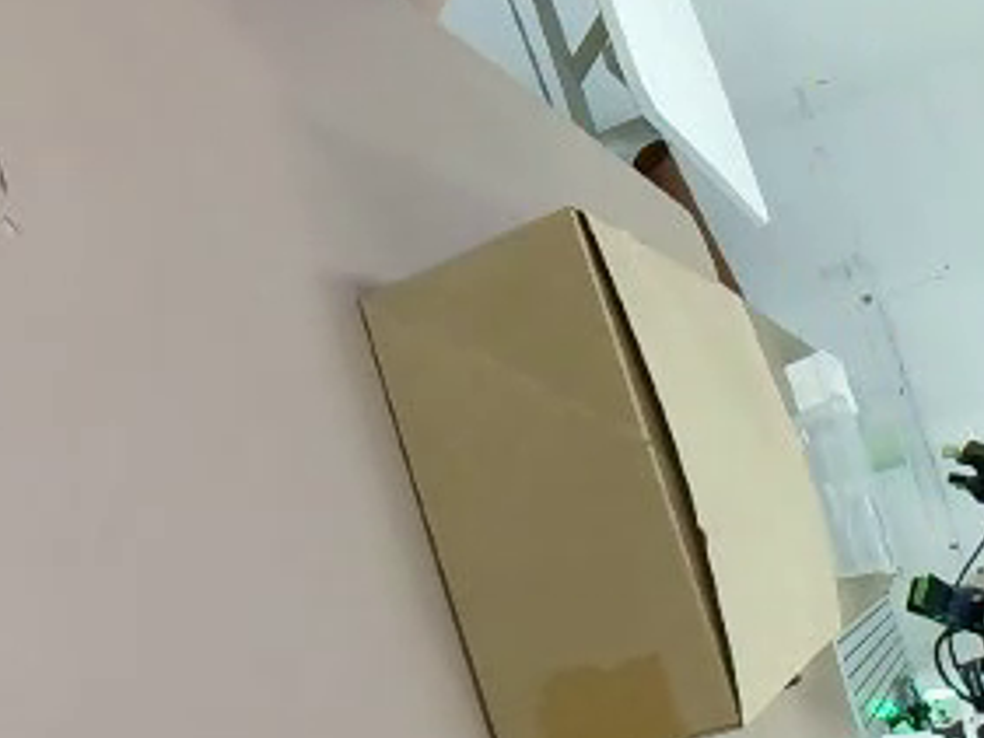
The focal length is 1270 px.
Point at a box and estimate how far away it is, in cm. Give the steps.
Position in the image: (604, 452)
Edge pixels: (532, 225), (691, 736)
Size in the image = sqrt((691 - 532)**2 + (736 - 225)**2) = 535 px
Actual size ~ 17.2 cm
Distance from the camera = focal length * actual size / size in the image = 1270 * 17.2 / 535 = 40.8 cm
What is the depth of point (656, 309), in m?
0.466
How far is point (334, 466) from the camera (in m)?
0.389
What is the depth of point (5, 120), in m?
0.281
